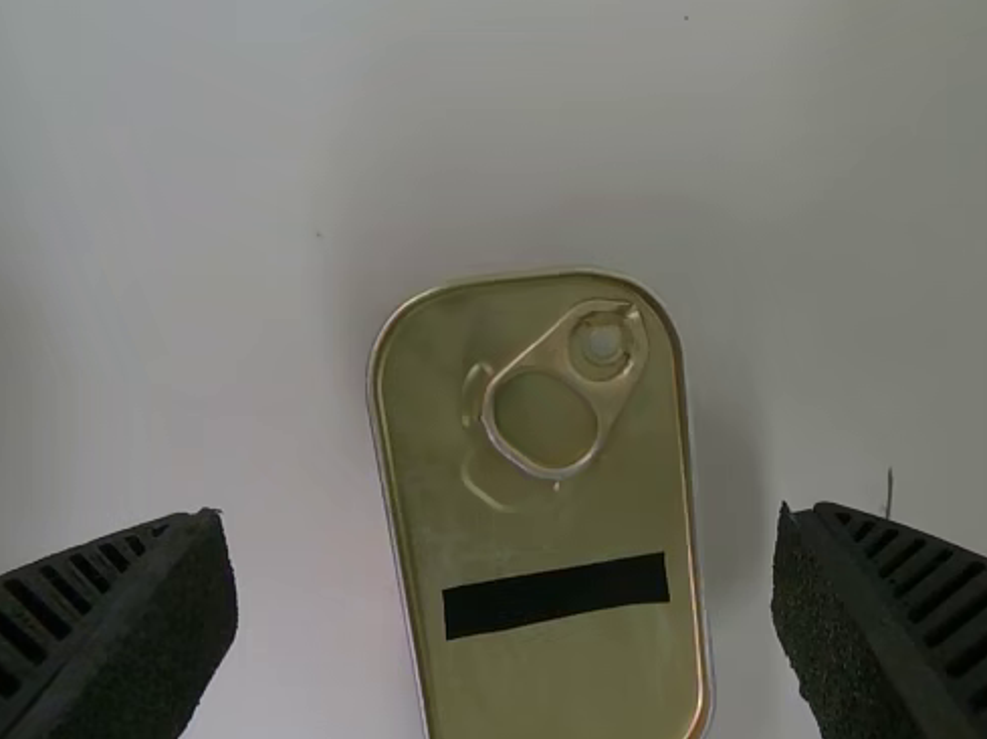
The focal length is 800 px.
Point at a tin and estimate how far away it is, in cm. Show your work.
Position in the image: (547, 705)
Edges: (395, 551), (693, 524)
Span in the image = sqrt((693 - 395)^2 + (551 - 524)^2) = 299 px
Real span ≈ 5.5 cm
Depth = focal length * real span / span in the image = 800 * 5.5 / 299 = 14.7 cm
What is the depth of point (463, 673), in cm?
15.0
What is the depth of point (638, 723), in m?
0.157
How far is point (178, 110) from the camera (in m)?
0.164
